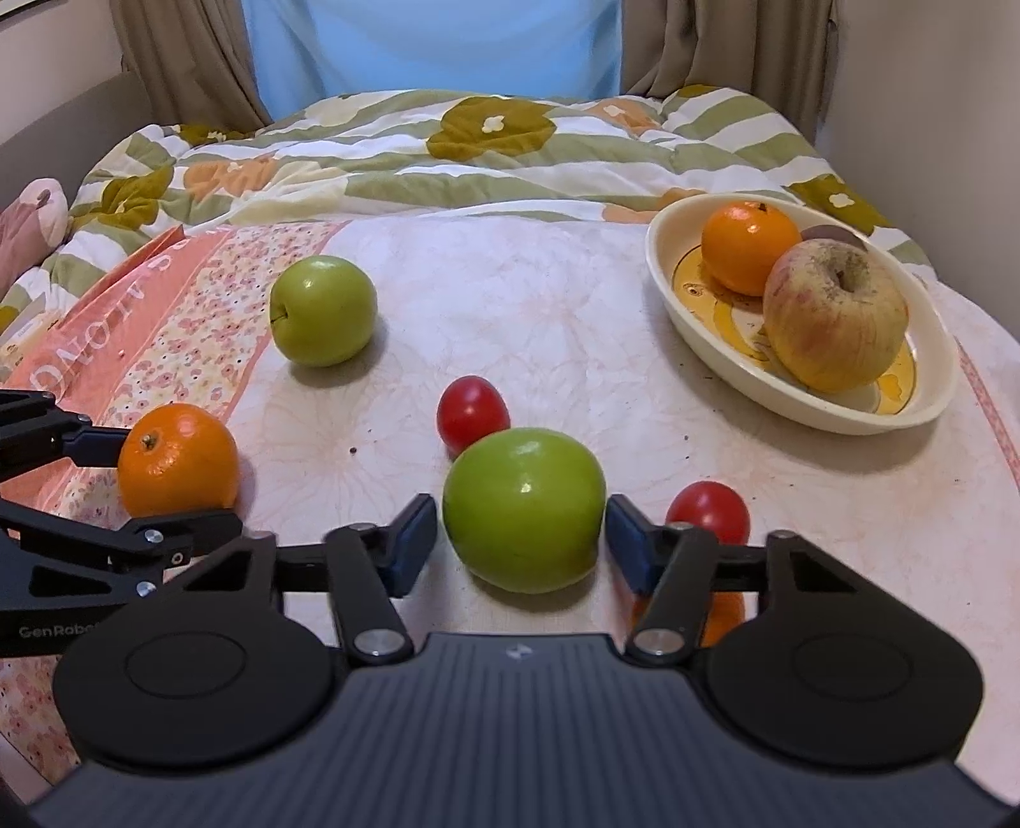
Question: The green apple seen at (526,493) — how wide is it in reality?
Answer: around 4.3cm

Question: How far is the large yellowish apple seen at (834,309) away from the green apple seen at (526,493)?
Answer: around 14.7cm

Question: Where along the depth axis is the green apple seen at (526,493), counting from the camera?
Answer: around 11.7cm

